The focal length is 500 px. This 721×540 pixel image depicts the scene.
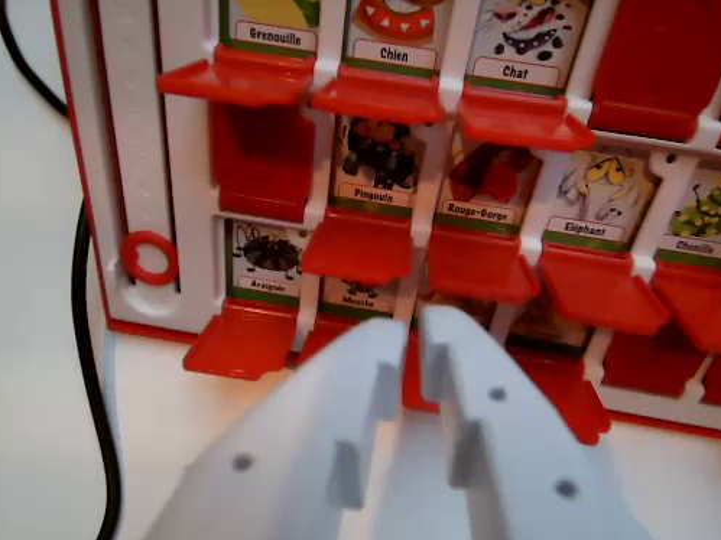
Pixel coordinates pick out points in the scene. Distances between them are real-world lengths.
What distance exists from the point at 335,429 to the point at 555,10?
108 mm

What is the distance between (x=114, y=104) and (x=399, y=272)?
0.091m

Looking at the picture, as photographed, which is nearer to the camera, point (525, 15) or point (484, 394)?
point (484, 394)

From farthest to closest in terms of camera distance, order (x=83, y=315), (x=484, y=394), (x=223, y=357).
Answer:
(x=83, y=315), (x=223, y=357), (x=484, y=394)

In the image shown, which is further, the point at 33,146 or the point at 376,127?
the point at 33,146

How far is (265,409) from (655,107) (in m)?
0.112

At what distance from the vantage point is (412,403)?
16.1 cm

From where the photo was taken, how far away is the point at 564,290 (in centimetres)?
12.7

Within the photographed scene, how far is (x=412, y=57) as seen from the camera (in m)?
0.128

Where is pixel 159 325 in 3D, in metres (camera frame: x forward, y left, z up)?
(0.174, 0.069, -0.019)

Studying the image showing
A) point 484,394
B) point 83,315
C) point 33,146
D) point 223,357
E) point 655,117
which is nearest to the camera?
point 484,394

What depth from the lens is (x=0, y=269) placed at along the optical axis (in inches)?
7.52

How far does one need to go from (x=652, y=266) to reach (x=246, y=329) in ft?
0.395

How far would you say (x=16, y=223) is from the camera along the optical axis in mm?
196

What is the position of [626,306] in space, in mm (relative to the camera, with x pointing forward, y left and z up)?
(123, -65, -9)

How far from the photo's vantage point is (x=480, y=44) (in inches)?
4.87

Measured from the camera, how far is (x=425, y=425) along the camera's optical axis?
174 millimetres

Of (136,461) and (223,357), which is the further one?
(136,461)

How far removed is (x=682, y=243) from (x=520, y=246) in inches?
1.80

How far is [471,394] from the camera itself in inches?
3.06

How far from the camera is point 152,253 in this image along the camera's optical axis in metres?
0.161

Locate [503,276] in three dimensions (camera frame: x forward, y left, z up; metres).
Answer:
(0.126, -0.036, -0.002)
